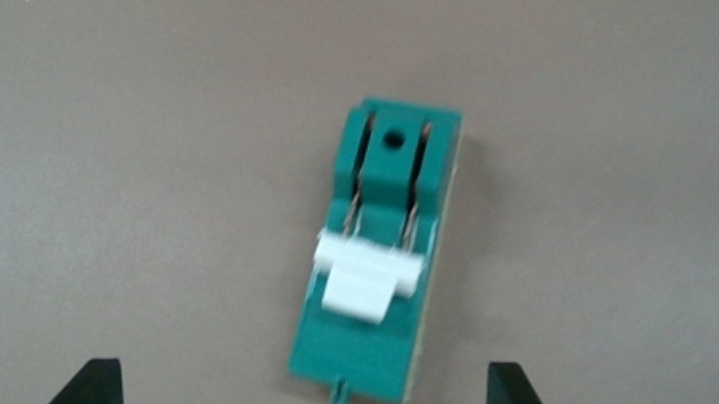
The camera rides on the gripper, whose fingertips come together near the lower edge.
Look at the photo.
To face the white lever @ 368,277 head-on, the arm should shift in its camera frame up.
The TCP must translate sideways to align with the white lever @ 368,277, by 19 millimetres to the right.
